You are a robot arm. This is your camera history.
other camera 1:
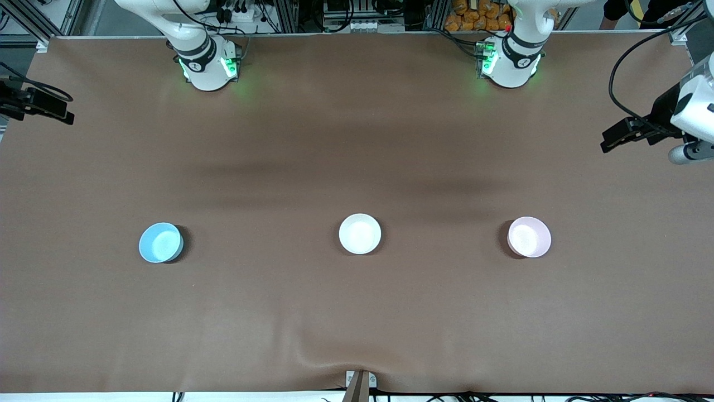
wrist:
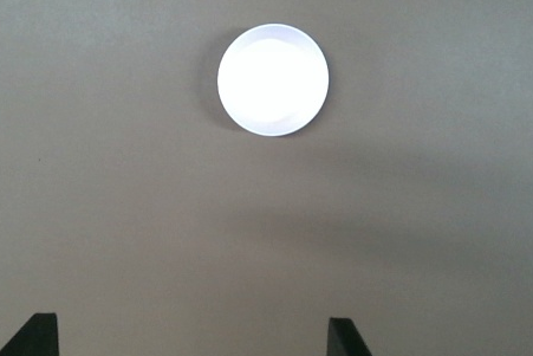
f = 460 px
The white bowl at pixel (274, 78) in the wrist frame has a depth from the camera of 0.527 m.
